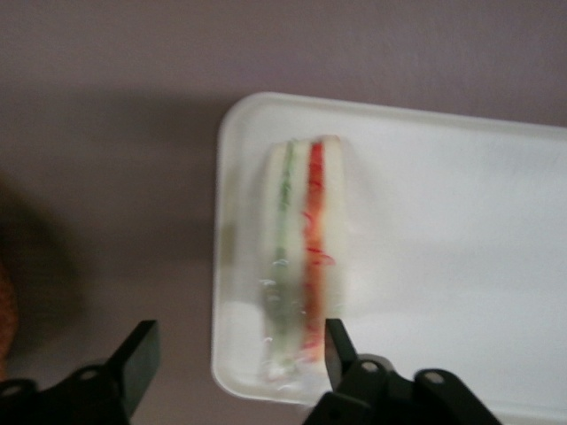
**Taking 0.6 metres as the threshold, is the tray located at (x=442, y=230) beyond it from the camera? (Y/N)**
N

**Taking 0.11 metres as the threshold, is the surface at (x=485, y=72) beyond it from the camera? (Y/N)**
Y

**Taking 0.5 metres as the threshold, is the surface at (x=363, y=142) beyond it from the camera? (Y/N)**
N

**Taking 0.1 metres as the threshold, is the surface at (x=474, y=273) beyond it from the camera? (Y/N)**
Y

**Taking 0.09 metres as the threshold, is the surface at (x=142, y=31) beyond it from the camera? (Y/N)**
Y

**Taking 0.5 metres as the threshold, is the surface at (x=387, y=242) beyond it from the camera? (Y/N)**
N

